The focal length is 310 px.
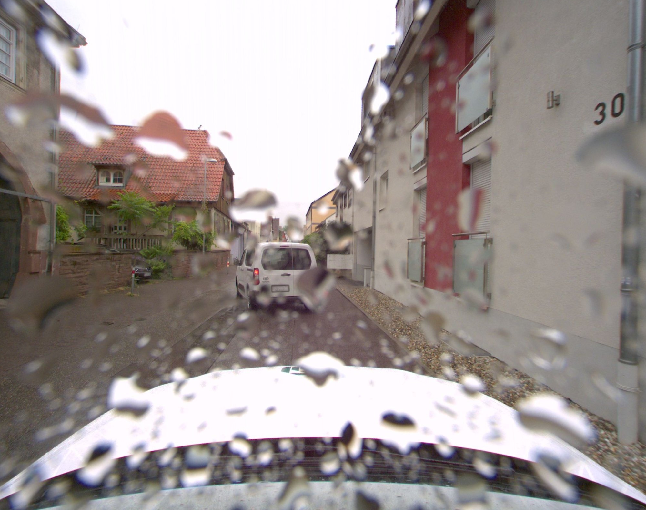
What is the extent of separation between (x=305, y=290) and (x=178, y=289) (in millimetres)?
6049

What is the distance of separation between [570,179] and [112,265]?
11.8m

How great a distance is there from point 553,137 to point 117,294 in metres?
11.0

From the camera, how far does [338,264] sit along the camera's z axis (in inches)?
743

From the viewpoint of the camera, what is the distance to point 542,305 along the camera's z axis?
12.6 ft

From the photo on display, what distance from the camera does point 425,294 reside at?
7.56 metres

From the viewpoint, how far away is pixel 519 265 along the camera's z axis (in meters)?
4.25

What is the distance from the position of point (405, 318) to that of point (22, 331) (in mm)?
7392

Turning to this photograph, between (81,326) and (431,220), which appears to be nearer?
(81,326)

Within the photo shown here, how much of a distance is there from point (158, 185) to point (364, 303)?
15.5 metres

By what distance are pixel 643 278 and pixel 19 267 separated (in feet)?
36.5

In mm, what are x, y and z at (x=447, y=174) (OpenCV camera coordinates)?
(2445, -1595, 6381)

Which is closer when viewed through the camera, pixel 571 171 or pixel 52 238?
pixel 571 171

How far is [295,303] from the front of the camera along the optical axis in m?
7.62

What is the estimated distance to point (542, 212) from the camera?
3.88 metres

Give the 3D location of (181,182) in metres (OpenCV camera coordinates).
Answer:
(-8.77, -4.39, 18.69)

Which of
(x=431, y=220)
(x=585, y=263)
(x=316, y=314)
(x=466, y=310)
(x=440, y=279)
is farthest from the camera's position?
(x=316, y=314)

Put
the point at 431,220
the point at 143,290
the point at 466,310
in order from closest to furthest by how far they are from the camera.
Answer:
the point at 466,310 → the point at 431,220 → the point at 143,290

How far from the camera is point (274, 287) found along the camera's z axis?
7455 millimetres

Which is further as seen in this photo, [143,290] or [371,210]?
[371,210]

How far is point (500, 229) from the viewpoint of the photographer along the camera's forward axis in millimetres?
4676

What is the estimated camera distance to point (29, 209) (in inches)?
285

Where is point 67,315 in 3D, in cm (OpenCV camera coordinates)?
(-550, 129, 639)
